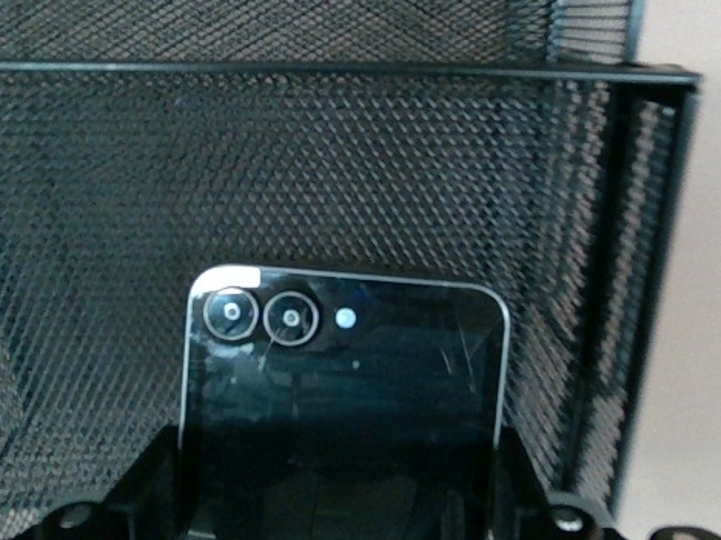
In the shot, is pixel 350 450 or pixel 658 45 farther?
pixel 658 45

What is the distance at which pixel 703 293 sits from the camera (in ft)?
0.968

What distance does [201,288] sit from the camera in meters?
0.136

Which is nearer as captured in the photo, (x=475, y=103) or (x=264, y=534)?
(x=264, y=534)

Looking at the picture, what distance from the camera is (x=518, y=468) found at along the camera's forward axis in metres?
0.131

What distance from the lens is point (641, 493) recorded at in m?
0.345

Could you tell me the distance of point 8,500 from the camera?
0.281 metres

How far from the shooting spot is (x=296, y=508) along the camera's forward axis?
0.140 m

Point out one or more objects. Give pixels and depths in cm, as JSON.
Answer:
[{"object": "small black phone", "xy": [344, 400], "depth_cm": 13.7}]

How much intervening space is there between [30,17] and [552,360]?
246 mm

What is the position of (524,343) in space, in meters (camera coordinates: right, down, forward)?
(0.062, 0.028, 0.225)

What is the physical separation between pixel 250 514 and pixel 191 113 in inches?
6.93

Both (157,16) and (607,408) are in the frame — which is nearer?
(607,408)

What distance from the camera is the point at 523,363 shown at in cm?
22.0

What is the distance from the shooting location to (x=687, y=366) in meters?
0.312

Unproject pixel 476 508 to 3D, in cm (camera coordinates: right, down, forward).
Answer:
(2.7, 5.5, 13.9)

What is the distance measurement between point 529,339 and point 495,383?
0.091 m
